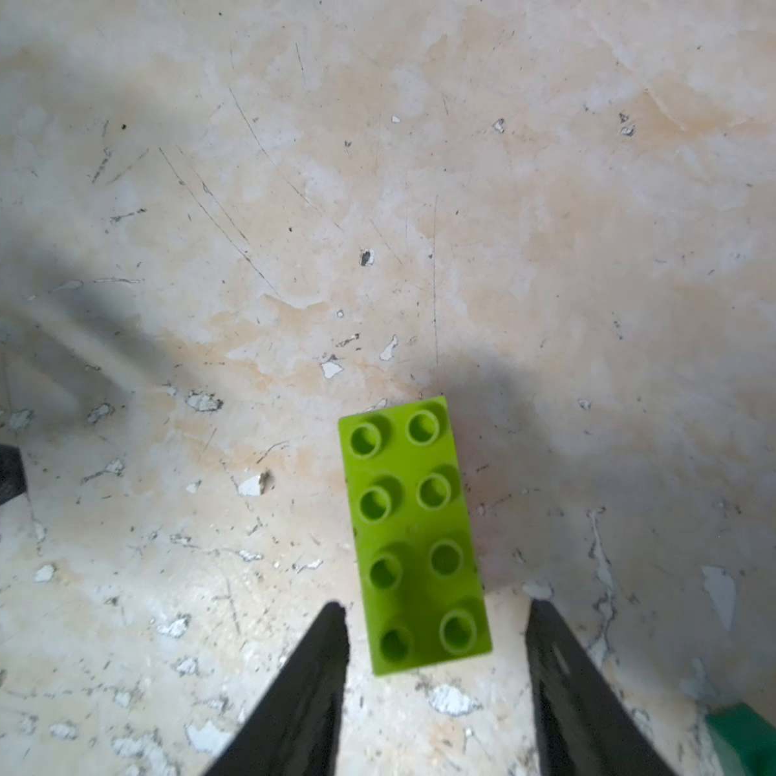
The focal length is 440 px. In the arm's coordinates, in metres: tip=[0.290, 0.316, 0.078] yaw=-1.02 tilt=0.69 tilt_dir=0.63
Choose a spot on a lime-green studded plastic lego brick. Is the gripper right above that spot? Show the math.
Lime-green studded plastic lego brick: pixel (412, 531)
Where the gripper would land: (429, 609)
Offset right in the image: about -0.005 m
Offset up in the image: about 0.017 m
Image right, in the arm's axes = (cos(yaw), sin(yaw)) = (cos(-1.02), sin(-1.02)) = (0.523, -0.852)
Image up, in the arm's axes = (-sin(yaw), cos(yaw)) = (0.852, 0.523)
Move = offset right * image right + offset up * image up = -0.005 * (0.523, -0.852) + 0.017 * (0.852, 0.523) = (0.012, 0.013) m
New position = tip + move = (0.290, 0.316) + (0.012, 0.013) = (0.302, 0.329) m
Distance to move = sqrt(0.012^2 + 0.013^2) = 0.018 m
Lined up (within 0.02 m)? 0.018 < 0.02, so yes
